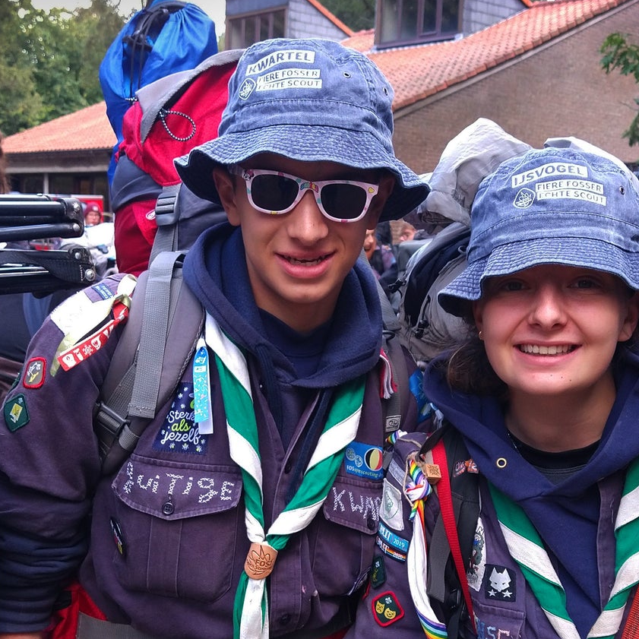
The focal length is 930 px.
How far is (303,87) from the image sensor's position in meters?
2.07

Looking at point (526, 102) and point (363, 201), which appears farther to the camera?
point (526, 102)

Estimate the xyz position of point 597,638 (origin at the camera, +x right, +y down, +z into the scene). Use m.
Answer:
(0.55, 0.62, 1.78)

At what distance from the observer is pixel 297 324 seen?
2164mm

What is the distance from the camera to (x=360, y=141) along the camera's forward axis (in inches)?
80.7

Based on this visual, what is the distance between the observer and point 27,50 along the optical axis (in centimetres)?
3774

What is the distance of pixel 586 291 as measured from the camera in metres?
1.92

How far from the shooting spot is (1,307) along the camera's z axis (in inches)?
133

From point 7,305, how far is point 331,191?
69.4 inches

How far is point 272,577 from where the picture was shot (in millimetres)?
1971

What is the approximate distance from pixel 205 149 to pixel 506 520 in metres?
1.02

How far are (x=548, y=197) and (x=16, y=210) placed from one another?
1.23m

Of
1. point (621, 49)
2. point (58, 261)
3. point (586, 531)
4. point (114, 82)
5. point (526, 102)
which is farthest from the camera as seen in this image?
point (526, 102)

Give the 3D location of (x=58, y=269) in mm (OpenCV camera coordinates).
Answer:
(-653, -123, 2375)

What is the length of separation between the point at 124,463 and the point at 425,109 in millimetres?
18636

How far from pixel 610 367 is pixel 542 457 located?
253mm

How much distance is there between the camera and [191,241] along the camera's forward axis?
2.51 meters

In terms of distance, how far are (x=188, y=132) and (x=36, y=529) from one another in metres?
1.45

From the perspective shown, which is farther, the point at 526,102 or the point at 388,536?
the point at 526,102

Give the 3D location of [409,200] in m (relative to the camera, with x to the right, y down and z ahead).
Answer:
(0.22, -0.28, 2.28)

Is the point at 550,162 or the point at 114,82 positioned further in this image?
the point at 114,82

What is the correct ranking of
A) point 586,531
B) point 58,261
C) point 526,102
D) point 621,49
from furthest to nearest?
point 526,102 > point 621,49 > point 58,261 > point 586,531

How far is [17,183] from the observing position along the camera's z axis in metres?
27.5
